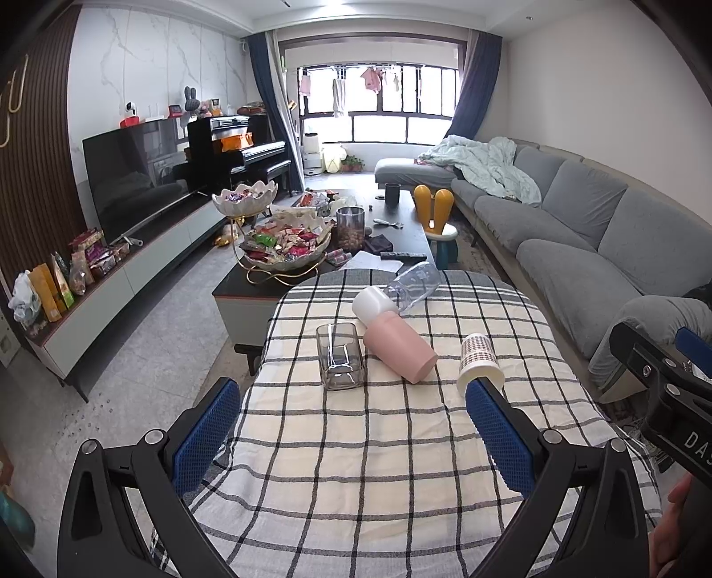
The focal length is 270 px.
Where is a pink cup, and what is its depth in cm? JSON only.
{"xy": [396, 344], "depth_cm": 39.4}
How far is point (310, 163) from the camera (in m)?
4.308
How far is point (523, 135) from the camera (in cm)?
219.2
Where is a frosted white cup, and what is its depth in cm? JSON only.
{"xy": [372, 302], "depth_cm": 47.6}
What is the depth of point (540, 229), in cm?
118.0
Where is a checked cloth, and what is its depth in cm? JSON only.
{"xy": [379, 478], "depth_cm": 28.4}
